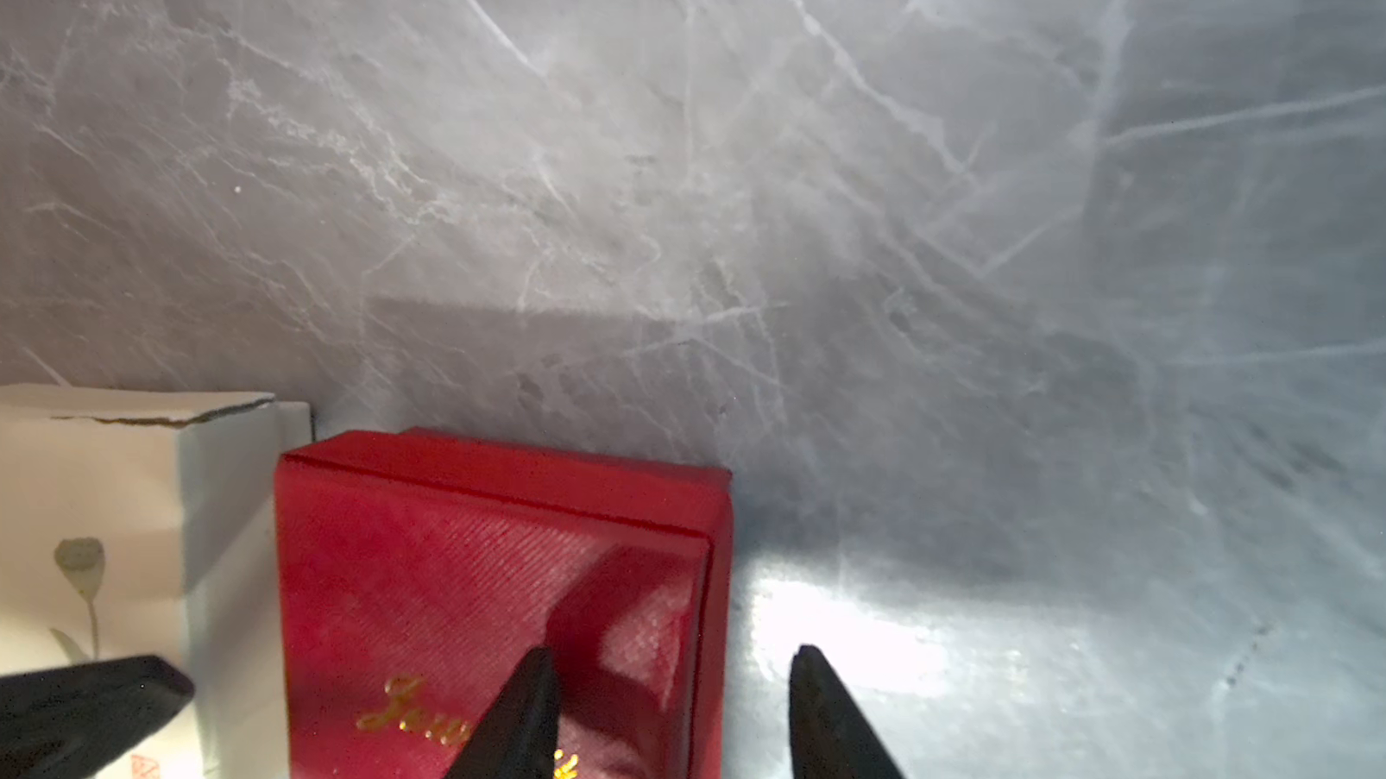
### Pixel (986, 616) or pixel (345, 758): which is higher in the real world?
Pixel (345, 758) is higher.

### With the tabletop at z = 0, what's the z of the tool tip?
The drop is 37 mm.

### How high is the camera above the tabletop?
The camera is at 123 mm.

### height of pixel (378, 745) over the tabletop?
Its height is 41 mm.

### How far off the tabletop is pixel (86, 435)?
Its height is 37 mm.

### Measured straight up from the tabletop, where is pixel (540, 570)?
It's 41 mm up.

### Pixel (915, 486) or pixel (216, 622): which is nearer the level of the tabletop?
Pixel (915, 486) is lower.

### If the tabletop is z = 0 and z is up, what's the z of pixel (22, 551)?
Its height is 38 mm.

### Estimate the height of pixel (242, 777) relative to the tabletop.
It's 30 mm up.

